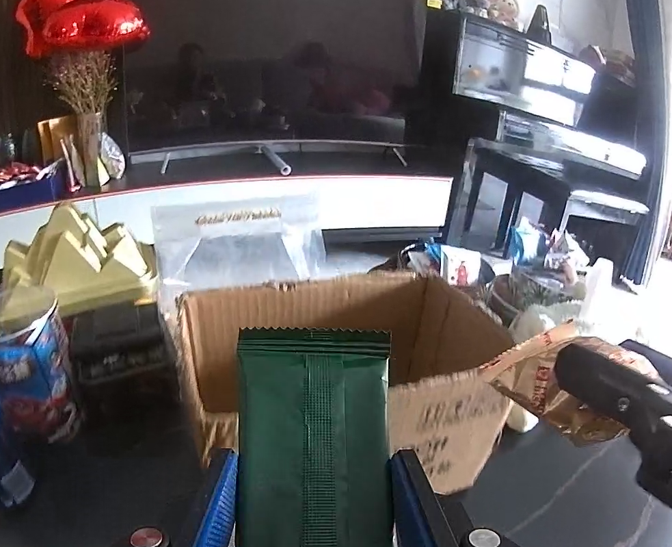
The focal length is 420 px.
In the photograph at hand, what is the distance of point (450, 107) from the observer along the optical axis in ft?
5.404

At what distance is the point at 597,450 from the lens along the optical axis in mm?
400

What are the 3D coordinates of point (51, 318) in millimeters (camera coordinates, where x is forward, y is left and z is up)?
(313, 253, -29)

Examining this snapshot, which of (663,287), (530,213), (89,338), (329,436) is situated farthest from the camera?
(663,287)

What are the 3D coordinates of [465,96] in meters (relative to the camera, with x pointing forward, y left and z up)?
(1.543, -0.520, 0.733)

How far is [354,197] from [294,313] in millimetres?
1223

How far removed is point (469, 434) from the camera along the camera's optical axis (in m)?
0.280

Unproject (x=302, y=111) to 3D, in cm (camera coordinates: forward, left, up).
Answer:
(162.3, 12.7, 66.5)

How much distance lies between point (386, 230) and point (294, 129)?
0.554m

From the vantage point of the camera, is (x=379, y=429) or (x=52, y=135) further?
(x=52, y=135)

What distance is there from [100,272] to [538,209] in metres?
2.005

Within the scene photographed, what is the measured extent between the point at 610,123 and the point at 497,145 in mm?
1139

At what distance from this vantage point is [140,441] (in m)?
0.359

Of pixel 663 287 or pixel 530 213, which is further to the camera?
pixel 663 287

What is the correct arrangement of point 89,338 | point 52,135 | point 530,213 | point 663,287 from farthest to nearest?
point 663,287 > point 530,213 > point 52,135 > point 89,338

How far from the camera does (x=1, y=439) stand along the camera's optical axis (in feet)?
0.806

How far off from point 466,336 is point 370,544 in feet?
0.922

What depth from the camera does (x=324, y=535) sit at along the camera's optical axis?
0.316ft

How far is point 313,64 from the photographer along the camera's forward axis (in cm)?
154.4

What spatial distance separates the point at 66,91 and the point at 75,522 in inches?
58.07

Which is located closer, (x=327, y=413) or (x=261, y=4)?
(x=327, y=413)

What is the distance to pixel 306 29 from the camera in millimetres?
1457

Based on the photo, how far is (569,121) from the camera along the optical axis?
6.236 feet
